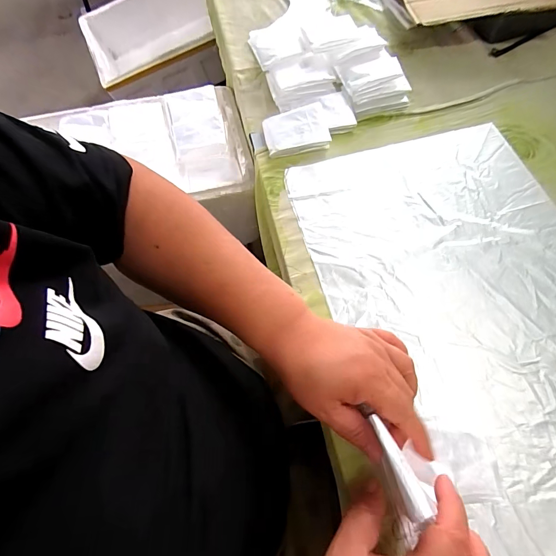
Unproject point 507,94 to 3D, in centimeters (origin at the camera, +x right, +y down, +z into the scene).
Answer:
(34.0, -27.2, 48.8)

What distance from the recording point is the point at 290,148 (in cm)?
46.6

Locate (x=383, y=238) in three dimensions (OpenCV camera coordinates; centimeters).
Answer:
(12.8, -4.8, 40.3)

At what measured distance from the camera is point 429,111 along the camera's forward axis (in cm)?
48.9

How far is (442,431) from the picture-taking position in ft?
1.01

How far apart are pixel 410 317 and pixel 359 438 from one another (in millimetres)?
140

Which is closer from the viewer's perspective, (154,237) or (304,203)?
(154,237)

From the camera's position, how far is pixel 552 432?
1.004 feet

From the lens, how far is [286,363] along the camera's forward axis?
28.5 cm

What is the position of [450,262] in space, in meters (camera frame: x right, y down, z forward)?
(0.199, -0.018, 0.385)

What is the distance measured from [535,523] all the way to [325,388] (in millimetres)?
206

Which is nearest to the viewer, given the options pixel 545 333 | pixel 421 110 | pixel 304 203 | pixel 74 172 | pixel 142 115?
pixel 74 172

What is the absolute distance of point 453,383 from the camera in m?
0.33

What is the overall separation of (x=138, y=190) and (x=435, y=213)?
338 millimetres

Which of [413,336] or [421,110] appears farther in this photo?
[421,110]

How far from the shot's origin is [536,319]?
1.152 feet

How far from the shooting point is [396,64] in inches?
19.45

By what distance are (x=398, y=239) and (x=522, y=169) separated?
0.21 meters

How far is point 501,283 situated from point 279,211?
268 mm

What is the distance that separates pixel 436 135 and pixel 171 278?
1.349 feet

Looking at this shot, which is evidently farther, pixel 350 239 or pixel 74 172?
pixel 350 239

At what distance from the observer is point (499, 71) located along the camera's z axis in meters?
0.51

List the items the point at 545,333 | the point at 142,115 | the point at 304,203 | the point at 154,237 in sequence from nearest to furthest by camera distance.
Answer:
the point at 154,237
the point at 545,333
the point at 304,203
the point at 142,115
